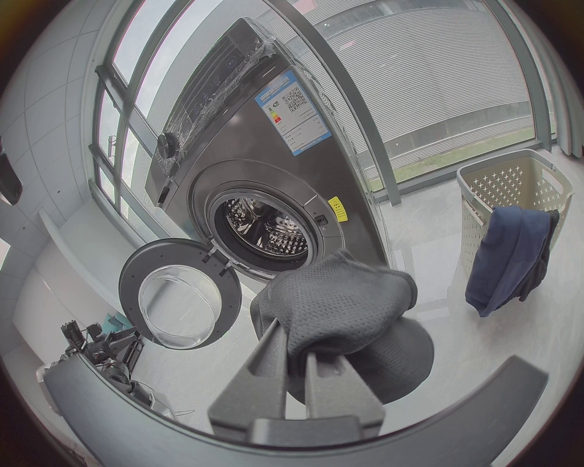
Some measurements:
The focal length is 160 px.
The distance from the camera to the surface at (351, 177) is 0.23 metres.
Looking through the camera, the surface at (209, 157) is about 0.27 metres away.
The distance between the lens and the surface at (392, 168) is 0.86 metres.
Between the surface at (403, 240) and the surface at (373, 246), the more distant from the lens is the surface at (403, 240).
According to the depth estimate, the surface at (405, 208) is 0.80 metres from the camera.
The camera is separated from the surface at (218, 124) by 0.22 metres.
